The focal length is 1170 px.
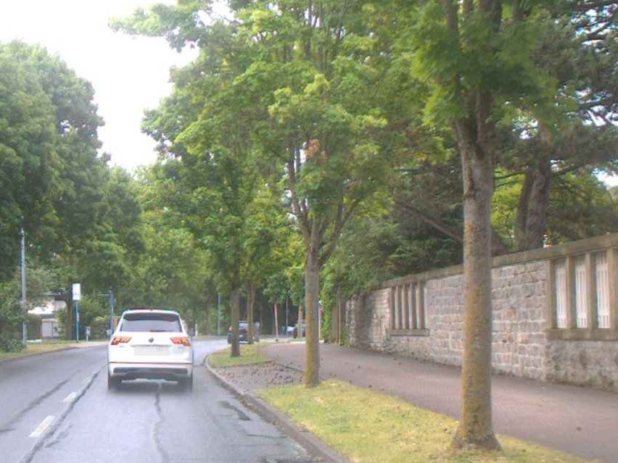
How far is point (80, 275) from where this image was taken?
233 feet

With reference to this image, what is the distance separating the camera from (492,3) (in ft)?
35.1

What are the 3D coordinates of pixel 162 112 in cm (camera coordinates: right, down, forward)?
(-529, -409, 4228)

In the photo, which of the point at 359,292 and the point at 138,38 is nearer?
the point at 138,38

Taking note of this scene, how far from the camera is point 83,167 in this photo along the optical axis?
5344 centimetres

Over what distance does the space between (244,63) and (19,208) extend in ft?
53.4

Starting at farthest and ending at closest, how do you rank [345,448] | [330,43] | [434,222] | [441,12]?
[434,222] > [330,43] > [345,448] > [441,12]

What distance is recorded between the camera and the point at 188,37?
66.9ft

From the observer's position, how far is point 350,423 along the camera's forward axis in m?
15.4

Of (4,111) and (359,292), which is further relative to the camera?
(359,292)

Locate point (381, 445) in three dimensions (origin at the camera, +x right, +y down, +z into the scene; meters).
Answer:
(0.80, 2.26, 13.06)

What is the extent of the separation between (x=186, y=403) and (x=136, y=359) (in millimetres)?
3005

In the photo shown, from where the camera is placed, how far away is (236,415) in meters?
18.7

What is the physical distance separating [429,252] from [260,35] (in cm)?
2030

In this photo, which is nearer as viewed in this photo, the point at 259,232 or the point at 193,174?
the point at 259,232

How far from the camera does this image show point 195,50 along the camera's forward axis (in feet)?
68.9

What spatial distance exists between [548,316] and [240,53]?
24.2 feet

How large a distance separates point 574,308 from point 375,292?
712 inches

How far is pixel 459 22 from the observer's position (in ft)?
37.9

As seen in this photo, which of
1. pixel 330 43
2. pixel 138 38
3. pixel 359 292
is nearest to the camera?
pixel 330 43

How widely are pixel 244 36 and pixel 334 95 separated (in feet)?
8.47

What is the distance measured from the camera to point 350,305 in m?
44.8

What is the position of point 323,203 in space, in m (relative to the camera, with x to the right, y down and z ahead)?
(0.24, -0.45, 19.99)
